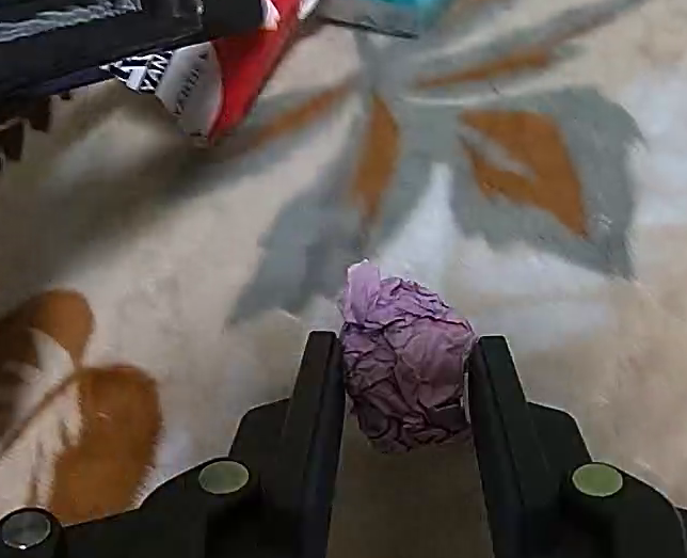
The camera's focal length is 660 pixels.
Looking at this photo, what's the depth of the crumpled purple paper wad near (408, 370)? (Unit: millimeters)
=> 111 mm
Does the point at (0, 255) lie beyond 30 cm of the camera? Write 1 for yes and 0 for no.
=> 0
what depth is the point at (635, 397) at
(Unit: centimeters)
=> 12.2 cm
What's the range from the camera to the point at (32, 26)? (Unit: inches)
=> 4.4 in
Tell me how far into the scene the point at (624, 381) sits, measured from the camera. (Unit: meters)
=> 0.125 m
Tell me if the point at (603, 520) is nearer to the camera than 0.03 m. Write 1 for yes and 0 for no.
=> 0
